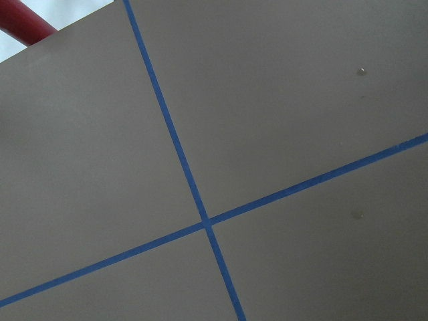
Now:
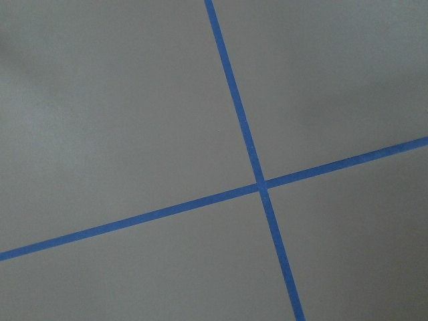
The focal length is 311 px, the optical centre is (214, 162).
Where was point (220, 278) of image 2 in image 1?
[179, 305]
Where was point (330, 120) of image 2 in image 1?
[257, 160]
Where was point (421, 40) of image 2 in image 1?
[330, 81]
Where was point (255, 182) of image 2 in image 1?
[200, 220]
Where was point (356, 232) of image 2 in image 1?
[287, 256]
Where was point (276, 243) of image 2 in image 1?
[222, 271]
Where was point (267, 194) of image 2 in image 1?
[211, 230]
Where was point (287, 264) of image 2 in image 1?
[233, 289]
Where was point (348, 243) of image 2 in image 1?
[282, 266]
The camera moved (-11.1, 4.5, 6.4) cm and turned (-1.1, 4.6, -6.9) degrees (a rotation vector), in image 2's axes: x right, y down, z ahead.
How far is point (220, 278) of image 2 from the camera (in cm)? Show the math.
Match in image 1: (179, 305)
Lens distortion: small
With the camera's turn undone = (179, 305) rotated by (1.1, -4.6, 6.9) degrees = (137, 293)
Parallax in x = 137 - 220 = -83 px
Pixels from centre = 137 - 214 = -77 px
Depth = (focal length * move right - pixels from centre * move ahead) / parallax = (311 * (-11.1) - (-77) * 6.4) / (-83) = (-3452.1 - (-492.8)) / (-83) = -2959.3 / (-83) = 35.7 cm
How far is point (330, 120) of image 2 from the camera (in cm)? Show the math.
Match in image 1: (257, 160)
Lens distortion: small
With the camera's turn undone = (257, 160) rotated by (1.1, -4.6, 6.9) degrees = (232, 158)
Parallax in x = 232 - 330 = -98 px
Pixels from centre = 232 - 214 = 18 px
Depth = (focal length * move right - pixels from centre * move ahead) / parallax = (311 * (-11.1) - 18 * 6.4) / (-98) = (-3452.1 - 115.2) / (-98) = -3567.3 / (-98) = 36.4 cm
